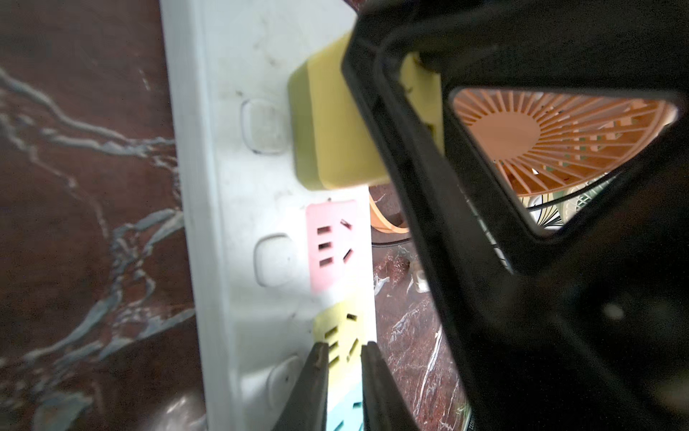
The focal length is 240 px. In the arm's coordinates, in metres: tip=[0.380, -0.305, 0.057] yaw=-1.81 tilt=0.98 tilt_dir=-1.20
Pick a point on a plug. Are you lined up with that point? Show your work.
Plug: pixel (335, 142)
Going straight down, the gripper lands at: (324, 343)
Gap right in the picture: about -0.016 m (as if seen from straight overhead; perspective puts the point's pixel right of the landing spot)
Gap up in the picture: about 0.072 m
Picture right, in the arm's axes = (cos(yaw), sin(yaw)) = (cos(-1.81), sin(-1.81)) = (-0.237, -0.972)
Picture up, in the arm's axes = (-sin(yaw), cos(yaw)) = (0.972, -0.237)
Move = gap right * picture right + gap up * picture up = -0.016 * (-0.237, -0.972) + 0.072 * (0.972, -0.237) = (0.074, -0.002) m
Goal = tip + move = (0.380, -0.305) + (0.074, -0.002) = (0.454, -0.307) m
Distance to move = sqrt(0.074^2 + (-0.002)^2) = 0.074 m
Lined up (within 0.02 m)? 0.074 >= 0.02, so no
